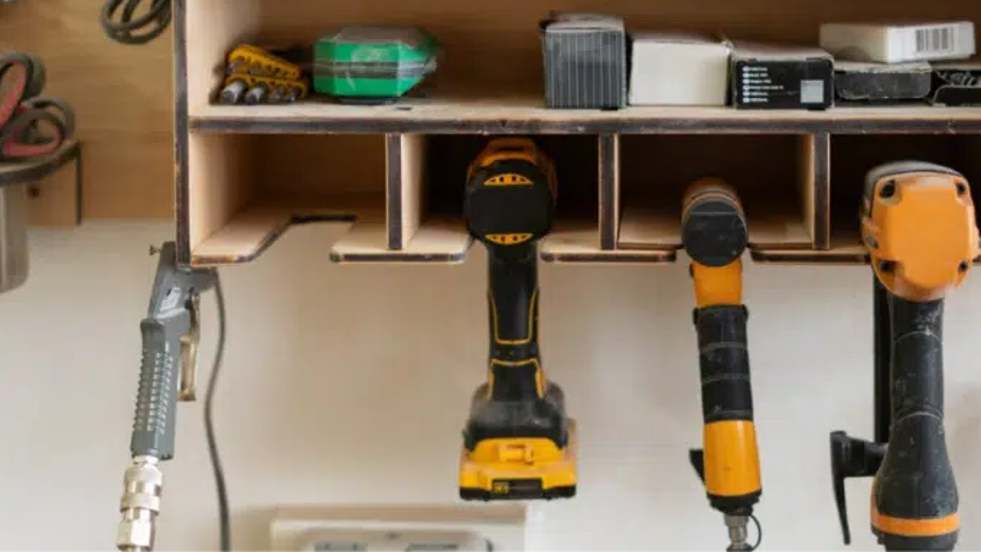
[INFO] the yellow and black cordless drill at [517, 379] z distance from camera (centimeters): 110.8
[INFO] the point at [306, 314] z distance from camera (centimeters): 123.1
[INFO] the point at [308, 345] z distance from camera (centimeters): 123.3
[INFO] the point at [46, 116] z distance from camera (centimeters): 115.8
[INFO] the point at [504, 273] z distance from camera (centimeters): 110.1
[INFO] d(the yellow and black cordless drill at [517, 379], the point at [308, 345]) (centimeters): 19.1
